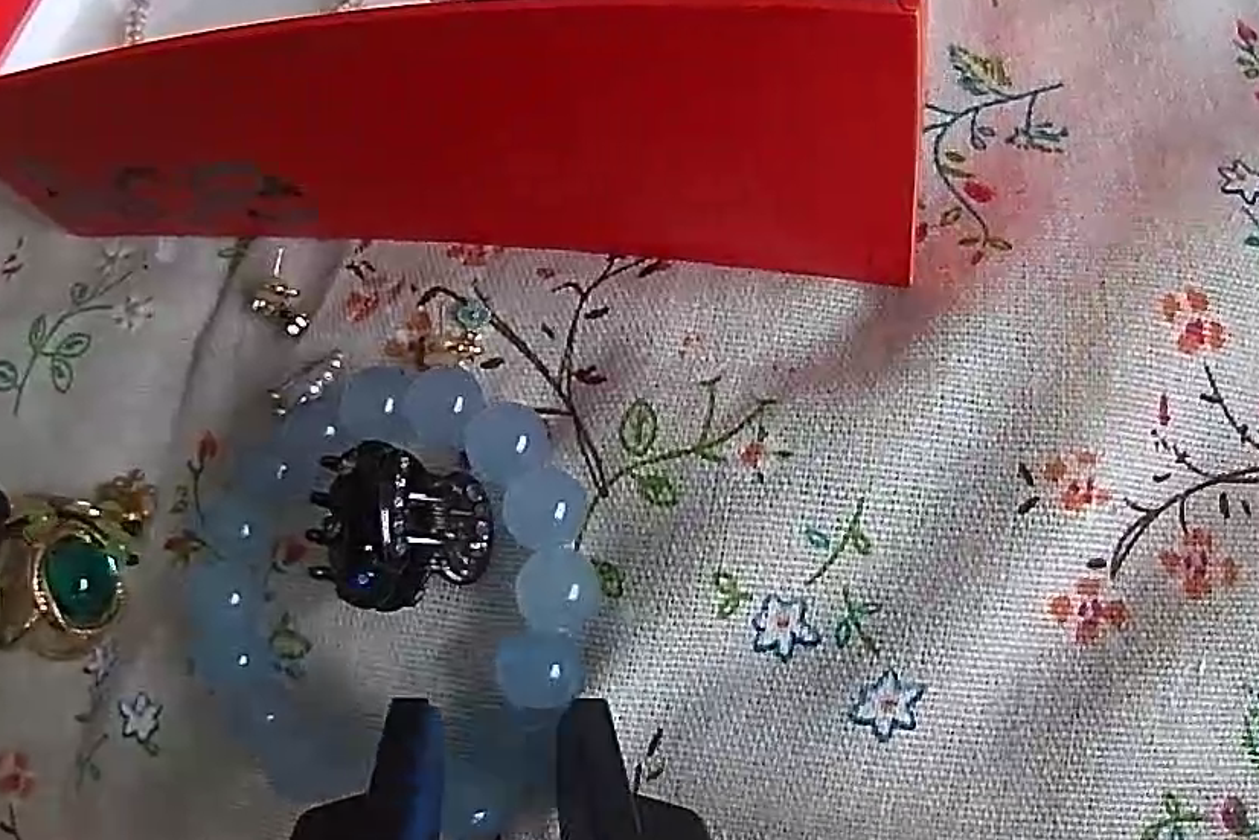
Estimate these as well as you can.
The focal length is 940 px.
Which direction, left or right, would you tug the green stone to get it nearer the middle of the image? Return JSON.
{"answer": "right"}
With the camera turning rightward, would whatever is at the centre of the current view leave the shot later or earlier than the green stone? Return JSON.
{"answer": "later"}
